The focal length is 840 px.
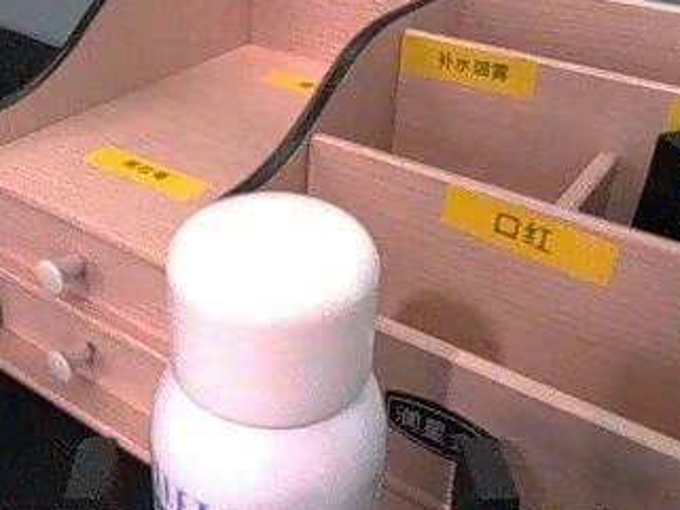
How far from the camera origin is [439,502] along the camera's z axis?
228mm

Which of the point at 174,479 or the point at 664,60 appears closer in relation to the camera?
the point at 174,479

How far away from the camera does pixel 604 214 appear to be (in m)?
0.290

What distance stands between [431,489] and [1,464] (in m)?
0.149

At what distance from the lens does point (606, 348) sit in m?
0.246

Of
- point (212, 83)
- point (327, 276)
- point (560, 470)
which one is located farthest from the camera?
point (212, 83)

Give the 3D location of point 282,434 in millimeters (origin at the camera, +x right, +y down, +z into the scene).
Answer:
(-10, 29, 139)

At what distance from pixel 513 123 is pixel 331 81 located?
0.067 metres

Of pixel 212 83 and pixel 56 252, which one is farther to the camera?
pixel 212 83

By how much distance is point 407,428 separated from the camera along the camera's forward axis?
22.0cm

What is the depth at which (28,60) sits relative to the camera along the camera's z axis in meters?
0.600

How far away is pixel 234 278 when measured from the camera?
0.129 m

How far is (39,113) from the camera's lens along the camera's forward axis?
305mm

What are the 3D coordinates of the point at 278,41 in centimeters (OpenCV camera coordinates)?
(-3.0, -10.3, 39.6)

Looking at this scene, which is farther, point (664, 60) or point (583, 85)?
point (664, 60)

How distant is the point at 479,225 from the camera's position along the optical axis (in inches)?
9.82

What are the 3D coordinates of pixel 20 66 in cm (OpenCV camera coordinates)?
(-23.7, -14.0, 59.1)

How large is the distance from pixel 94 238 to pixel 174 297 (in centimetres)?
13.3

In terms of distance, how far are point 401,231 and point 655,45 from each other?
12.5 cm

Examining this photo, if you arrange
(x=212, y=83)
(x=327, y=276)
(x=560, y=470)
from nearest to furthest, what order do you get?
(x=327, y=276) → (x=560, y=470) → (x=212, y=83)

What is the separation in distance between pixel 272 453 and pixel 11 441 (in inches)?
7.31

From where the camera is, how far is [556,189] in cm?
29.8

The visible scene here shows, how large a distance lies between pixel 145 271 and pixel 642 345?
5.73 inches
